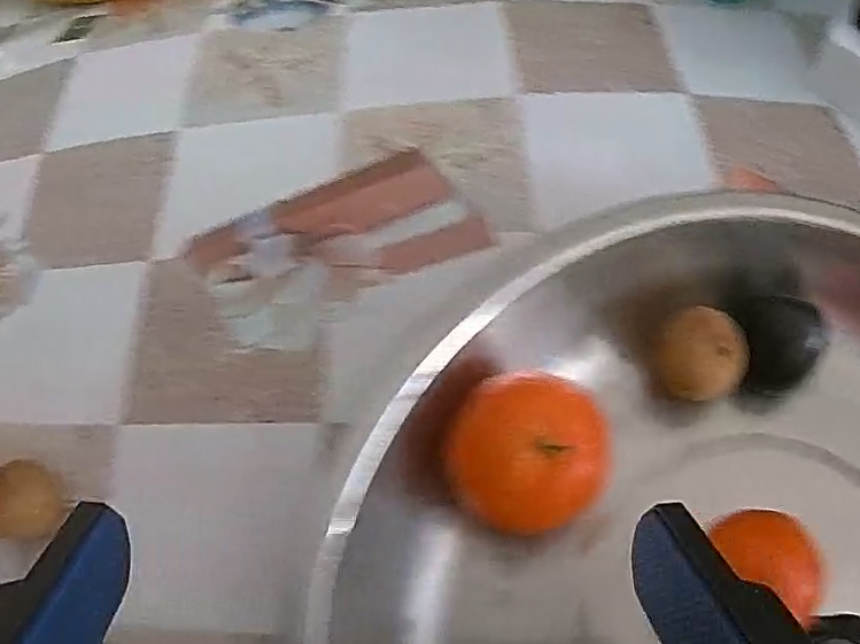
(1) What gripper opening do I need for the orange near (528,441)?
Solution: 3.9cm
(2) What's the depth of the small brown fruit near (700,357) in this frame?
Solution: 17.0cm
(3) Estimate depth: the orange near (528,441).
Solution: 15.5cm
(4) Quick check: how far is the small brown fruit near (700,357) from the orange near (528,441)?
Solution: 5.6cm
